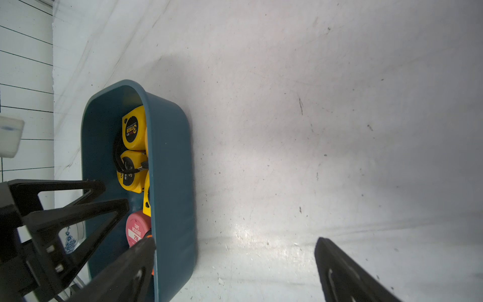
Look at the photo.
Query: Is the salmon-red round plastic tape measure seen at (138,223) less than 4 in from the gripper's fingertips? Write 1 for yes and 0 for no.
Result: 0
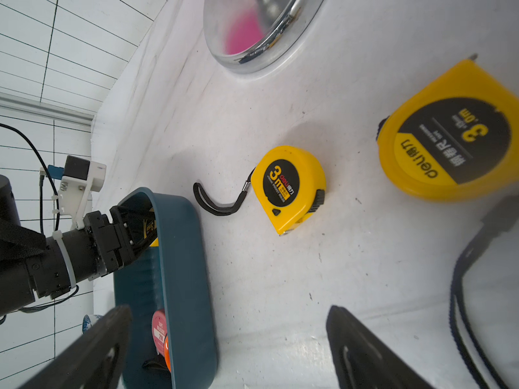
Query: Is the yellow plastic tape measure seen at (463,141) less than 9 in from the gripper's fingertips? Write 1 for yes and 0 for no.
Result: 1
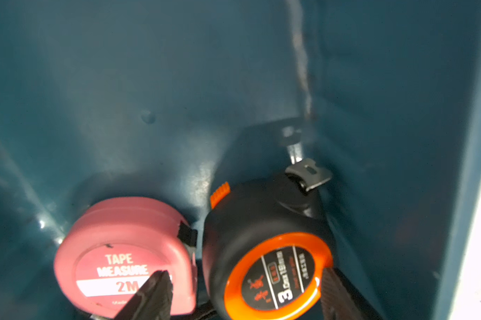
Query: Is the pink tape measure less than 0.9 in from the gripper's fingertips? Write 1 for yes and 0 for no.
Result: 0
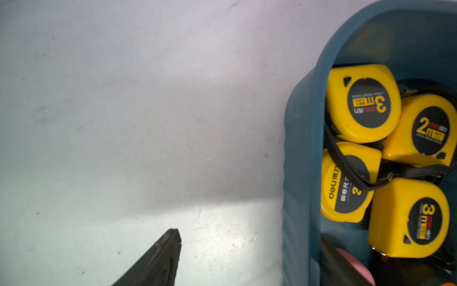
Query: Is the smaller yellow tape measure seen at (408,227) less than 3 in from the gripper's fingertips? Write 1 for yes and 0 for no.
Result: 0
